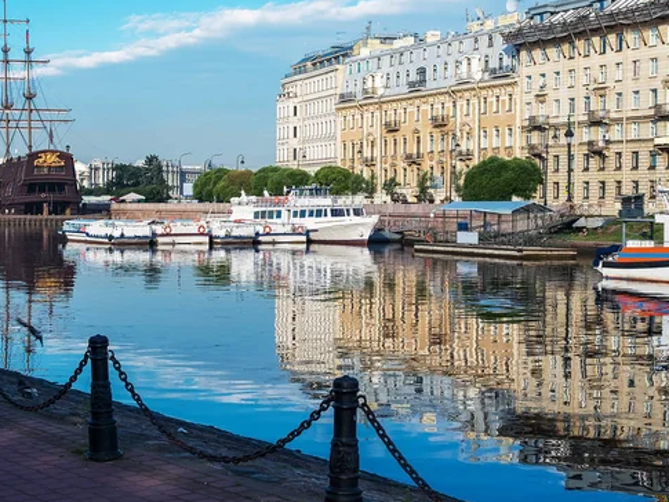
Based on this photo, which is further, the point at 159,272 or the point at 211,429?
the point at 159,272

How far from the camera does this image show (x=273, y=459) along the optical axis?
14911 millimetres

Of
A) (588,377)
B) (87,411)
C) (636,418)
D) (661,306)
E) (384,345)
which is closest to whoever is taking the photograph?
(87,411)

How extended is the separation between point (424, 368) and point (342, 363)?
203cm

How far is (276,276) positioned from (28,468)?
45.9m

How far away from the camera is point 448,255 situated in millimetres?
78344

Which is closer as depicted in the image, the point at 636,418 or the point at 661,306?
the point at 636,418

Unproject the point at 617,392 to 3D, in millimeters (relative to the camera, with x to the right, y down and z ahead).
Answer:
(5427, 2714, 22523)

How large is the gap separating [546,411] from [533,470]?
451 cm

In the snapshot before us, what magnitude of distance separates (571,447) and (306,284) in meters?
34.9

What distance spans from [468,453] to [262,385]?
7139 millimetres

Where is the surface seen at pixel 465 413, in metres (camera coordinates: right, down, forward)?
(2.28, 2.82, 20.42)

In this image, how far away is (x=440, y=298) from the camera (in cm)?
4451

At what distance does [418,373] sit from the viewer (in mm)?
25133

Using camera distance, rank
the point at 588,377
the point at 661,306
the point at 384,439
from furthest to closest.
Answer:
the point at 661,306
the point at 588,377
the point at 384,439

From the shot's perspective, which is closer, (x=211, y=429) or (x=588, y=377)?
(x=211, y=429)

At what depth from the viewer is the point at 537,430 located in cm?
1875

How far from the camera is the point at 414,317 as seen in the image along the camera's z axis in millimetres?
37249

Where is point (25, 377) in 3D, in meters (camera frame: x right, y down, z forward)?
(-5.77, 2.36, 21.88)

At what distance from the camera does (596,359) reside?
27.5m

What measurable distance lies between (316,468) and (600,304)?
96.7 feet

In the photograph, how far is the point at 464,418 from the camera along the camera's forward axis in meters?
19.9

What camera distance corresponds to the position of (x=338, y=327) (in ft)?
113
